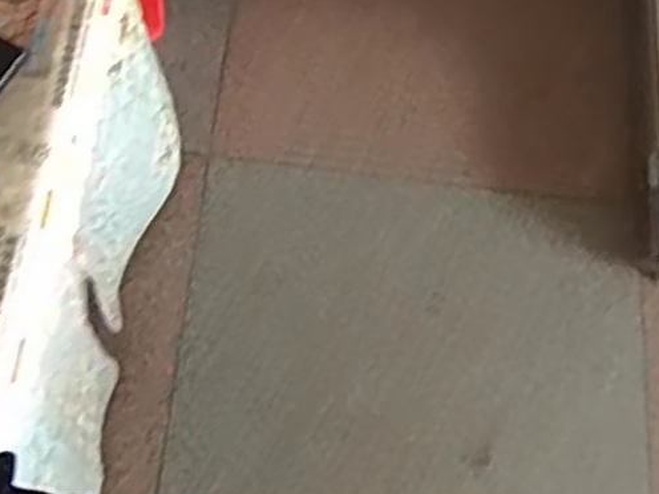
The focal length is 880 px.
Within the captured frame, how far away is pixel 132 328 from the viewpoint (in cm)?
146.4

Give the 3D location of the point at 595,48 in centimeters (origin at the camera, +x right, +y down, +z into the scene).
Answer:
(48.8, -36.7, 165.3)

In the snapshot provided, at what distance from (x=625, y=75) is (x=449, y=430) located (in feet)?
2.299

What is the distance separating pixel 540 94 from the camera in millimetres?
1646

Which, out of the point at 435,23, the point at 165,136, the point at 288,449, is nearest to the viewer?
the point at 165,136

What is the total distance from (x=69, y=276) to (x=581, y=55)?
109.9 cm

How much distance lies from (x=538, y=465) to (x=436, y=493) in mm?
170

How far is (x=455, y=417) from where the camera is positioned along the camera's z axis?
4.865 feet

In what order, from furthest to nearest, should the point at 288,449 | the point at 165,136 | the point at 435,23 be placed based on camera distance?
1. the point at 435,23
2. the point at 288,449
3. the point at 165,136

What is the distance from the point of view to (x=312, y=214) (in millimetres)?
1544

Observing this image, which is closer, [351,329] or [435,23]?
[351,329]

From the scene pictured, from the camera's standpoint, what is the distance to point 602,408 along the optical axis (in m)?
1.507

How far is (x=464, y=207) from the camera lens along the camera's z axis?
156.6 cm

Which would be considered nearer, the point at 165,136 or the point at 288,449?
the point at 165,136

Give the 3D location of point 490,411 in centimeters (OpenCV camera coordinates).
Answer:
(25.4, 25.8, 149.0)

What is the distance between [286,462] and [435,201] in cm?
50.5

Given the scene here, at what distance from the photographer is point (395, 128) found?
1.593 meters

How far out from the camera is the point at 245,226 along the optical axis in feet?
5.020

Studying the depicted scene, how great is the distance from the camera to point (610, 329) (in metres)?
1.531

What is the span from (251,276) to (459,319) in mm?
352

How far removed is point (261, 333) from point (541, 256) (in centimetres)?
49.1

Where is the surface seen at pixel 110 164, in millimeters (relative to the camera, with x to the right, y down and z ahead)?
(-286, -108, 1133)

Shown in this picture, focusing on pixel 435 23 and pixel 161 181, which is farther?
pixel 435 23
